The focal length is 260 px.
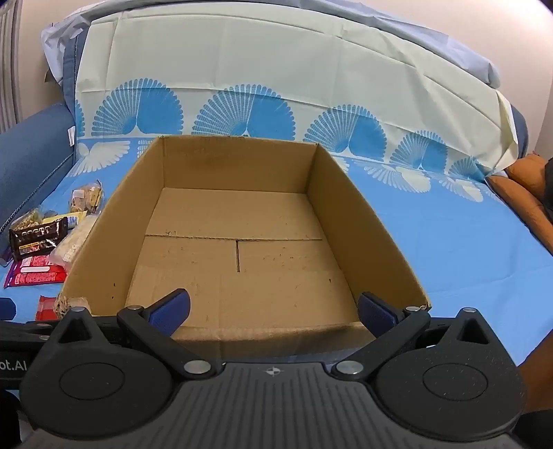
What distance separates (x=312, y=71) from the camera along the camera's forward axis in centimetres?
59.0

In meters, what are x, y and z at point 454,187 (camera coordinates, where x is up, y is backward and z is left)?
(0.149, -0.711, -0.608)

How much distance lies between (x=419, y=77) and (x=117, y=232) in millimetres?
882

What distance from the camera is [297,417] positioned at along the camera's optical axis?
41 millimetres

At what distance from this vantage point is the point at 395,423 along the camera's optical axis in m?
0.036

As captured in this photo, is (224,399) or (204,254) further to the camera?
(204,254)

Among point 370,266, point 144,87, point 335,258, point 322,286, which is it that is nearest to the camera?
point 370,266

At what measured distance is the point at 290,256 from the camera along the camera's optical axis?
34.5 centimetres

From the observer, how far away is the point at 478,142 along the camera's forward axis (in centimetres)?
75.0

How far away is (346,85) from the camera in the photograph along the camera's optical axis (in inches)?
24.29

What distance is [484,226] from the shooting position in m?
0.546

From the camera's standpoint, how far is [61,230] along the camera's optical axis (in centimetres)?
30.7

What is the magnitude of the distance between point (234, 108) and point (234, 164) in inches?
10.90

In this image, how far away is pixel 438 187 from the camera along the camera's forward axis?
0.679 m

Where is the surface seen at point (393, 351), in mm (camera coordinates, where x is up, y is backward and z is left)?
(-34, -62, -33)

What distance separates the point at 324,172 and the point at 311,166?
5.2 centimetres

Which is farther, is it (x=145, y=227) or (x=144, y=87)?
(x=144, y=87)

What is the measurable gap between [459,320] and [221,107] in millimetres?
664

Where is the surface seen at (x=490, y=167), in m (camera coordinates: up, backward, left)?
(0.280, -0.808, -0.948)

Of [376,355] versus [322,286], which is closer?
[376,355]

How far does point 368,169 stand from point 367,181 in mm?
83

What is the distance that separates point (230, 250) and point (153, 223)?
12.6cm

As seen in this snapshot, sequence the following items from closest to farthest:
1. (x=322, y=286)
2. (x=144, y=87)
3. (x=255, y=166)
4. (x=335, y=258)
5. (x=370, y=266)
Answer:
(x=370, y=266), (x=322, y=286), (x=335, y=258), (x=255, y=166), (x=144, y=87)
